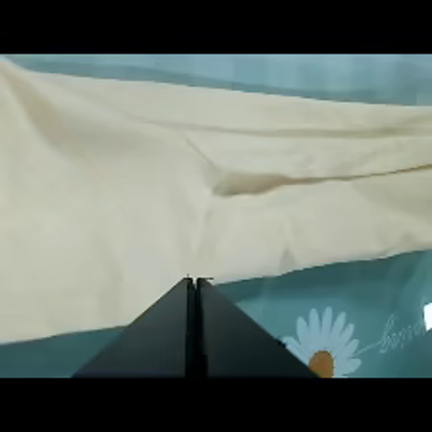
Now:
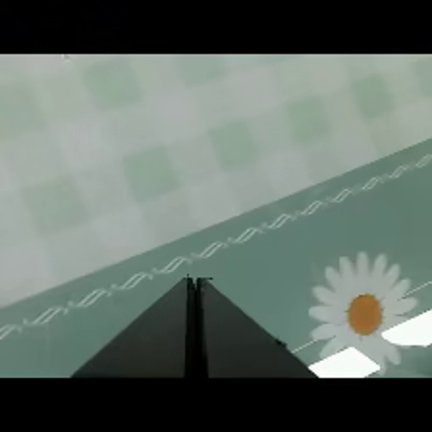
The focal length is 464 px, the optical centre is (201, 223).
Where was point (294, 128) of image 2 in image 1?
[290, 173]
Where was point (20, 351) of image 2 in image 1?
out of view
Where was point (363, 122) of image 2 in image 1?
[341, 184]
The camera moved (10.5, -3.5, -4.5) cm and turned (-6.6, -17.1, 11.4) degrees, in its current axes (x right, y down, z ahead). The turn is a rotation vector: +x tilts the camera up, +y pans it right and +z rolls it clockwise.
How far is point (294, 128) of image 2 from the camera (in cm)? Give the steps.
In image 1: (290, 173)
Lens distortion: small
Corrected for the turn = (290, 173) rotated by (6.6, 17.1, -11.4) degrees = (431, 75)
Disparity in x = 431 - 294 = 137 px
Pixels from centre = 431 - 201 = 230 px
Depth = (focal length · move right - pixels from centre · move ahead) / disparity = (464 · 10.5 - 230 · (-4.5)) / 137 = (4872 - (-1035)) / 137 = 5907 / 137 = 43.1 cm
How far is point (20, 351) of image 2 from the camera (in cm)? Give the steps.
In image 1: out of view, so can't triangulate
Depth ≈ 34.1 cm
